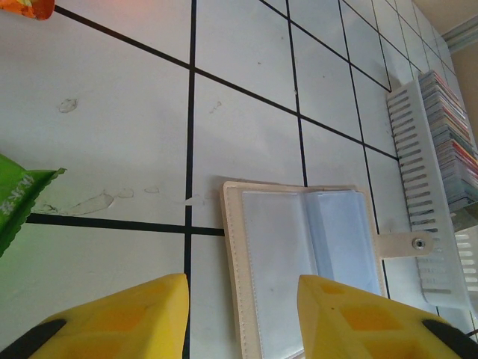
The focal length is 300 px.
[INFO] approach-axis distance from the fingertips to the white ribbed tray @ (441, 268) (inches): 5.9
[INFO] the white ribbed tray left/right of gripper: right
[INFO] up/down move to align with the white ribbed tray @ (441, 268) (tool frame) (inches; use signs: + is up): -5.2
